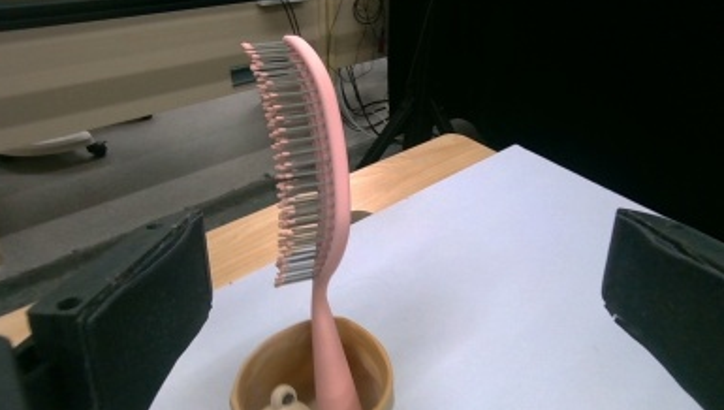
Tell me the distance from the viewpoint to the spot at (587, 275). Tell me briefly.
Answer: Somewhere near 0.356 m.
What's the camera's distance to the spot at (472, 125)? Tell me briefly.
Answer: I'd say 1.659 m.
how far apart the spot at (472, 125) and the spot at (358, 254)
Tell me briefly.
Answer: roughly 1.415 m
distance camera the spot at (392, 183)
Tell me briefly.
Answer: The camera is 0.492 m from the spot at (392, 183).
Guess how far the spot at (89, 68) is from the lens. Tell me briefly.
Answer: Estimated at 1.100 m.
